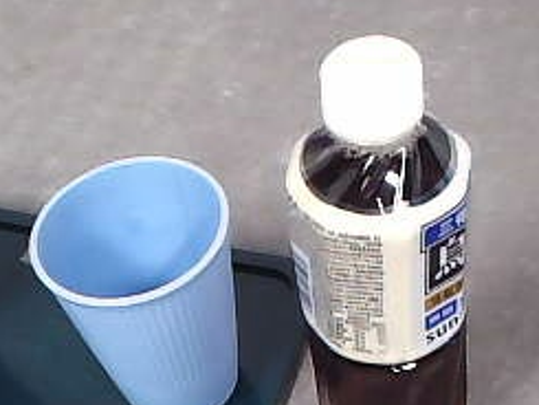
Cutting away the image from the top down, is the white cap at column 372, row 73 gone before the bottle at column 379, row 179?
yes

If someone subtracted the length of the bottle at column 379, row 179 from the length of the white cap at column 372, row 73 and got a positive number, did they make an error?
yes

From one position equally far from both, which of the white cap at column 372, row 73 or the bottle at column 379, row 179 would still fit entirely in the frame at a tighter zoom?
the white cap

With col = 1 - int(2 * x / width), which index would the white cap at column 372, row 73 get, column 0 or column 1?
column 0

